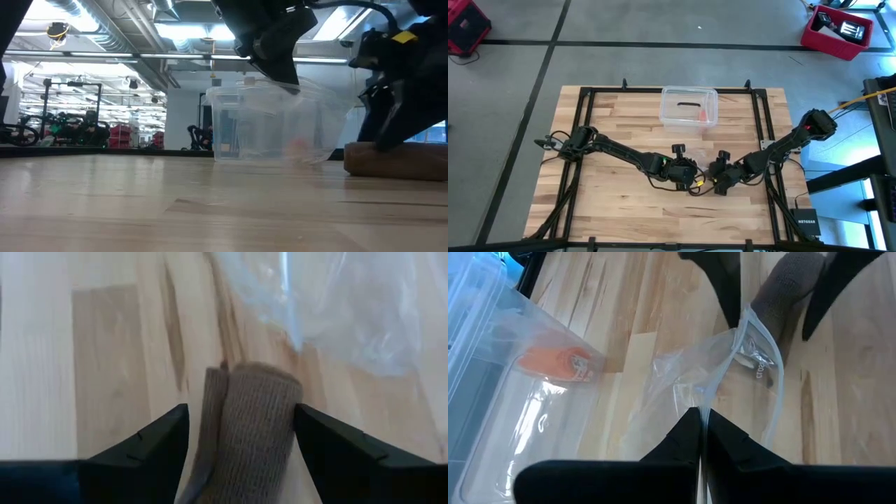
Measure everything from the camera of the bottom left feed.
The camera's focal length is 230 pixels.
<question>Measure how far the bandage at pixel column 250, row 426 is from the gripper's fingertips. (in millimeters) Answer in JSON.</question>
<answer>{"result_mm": 5}</answer>
